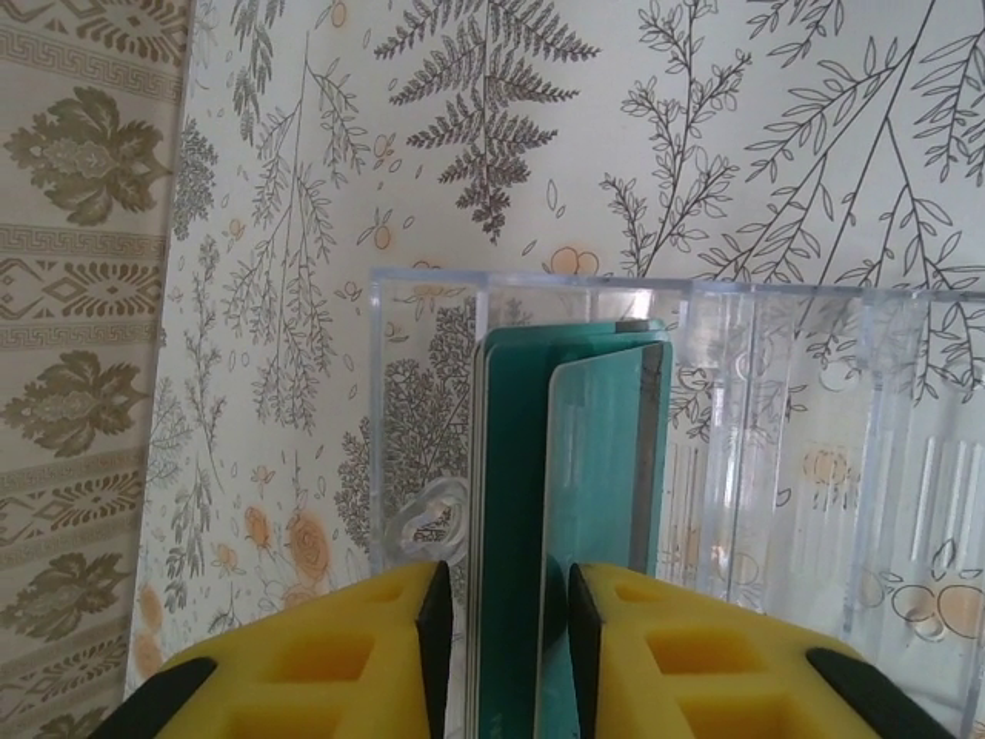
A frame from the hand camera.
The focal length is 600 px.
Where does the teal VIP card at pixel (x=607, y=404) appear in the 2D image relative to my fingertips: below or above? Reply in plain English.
The teal VIP card at pixel (x=607, y=404) appears above the fingertips in the 2D image.
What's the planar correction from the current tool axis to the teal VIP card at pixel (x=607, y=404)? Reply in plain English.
Shift 1.7 cm to the right and 2.0 cm up.
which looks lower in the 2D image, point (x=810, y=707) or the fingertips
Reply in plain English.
Point (x=810, y=707) is lower in the 2D image.
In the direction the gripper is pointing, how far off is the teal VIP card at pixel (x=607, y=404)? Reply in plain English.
The teal VIP card at pixel (x=607, y=404) is 2.4 cm ahead.
